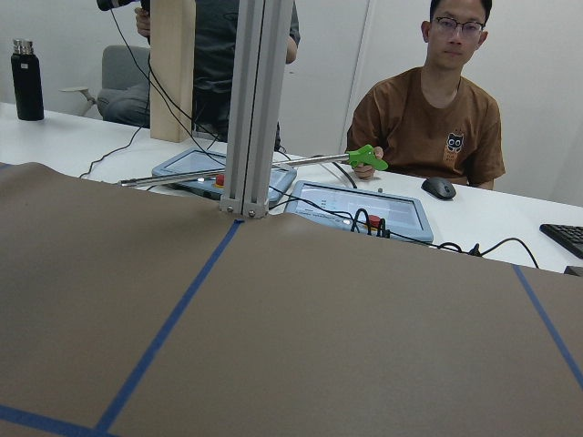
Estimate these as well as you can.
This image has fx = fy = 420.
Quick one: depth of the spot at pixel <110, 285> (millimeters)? 426
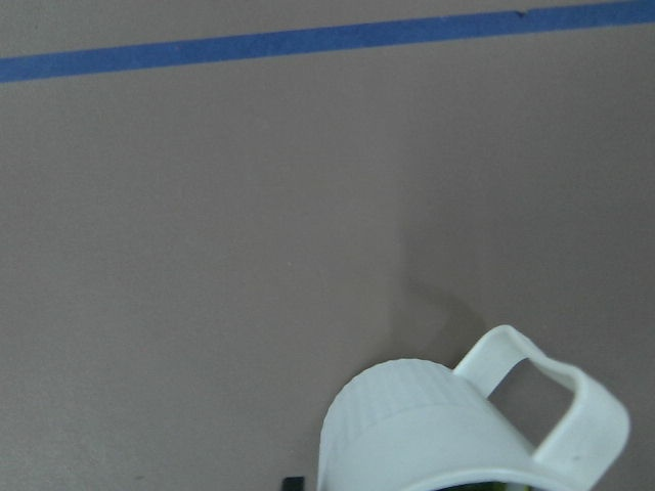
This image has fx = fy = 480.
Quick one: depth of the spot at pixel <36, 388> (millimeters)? 208
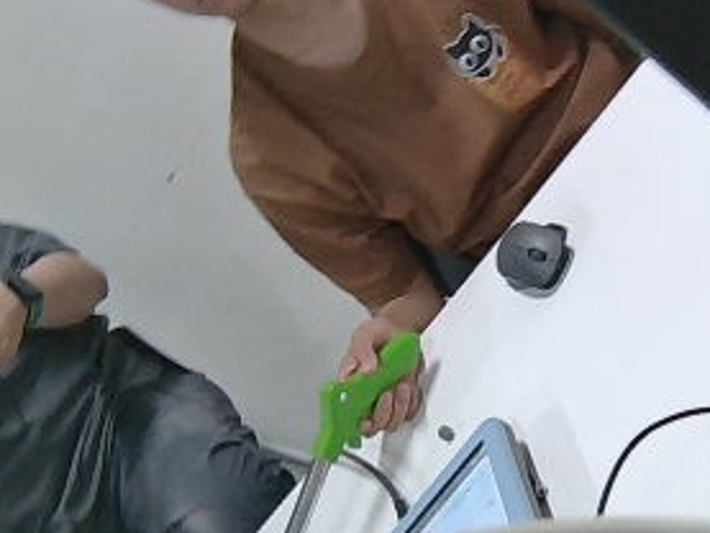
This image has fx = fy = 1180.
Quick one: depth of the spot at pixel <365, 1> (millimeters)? 1323
